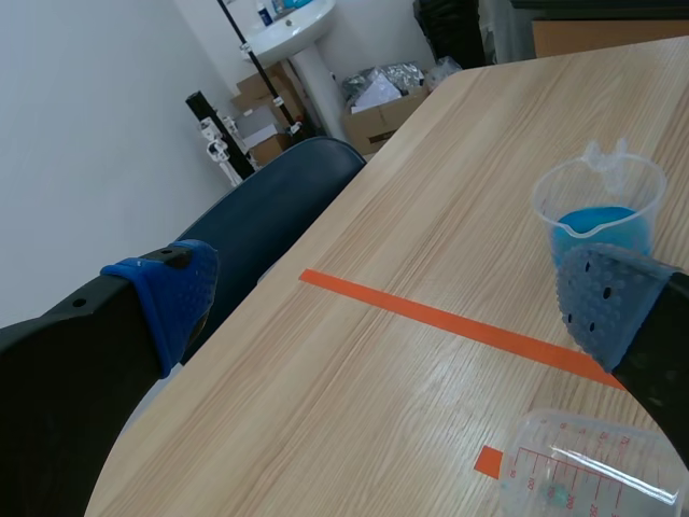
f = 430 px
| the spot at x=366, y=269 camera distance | 0.53 m |
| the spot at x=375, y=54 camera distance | 2.47 m |
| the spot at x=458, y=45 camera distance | 2.32 m |
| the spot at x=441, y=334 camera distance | 0.41 m |
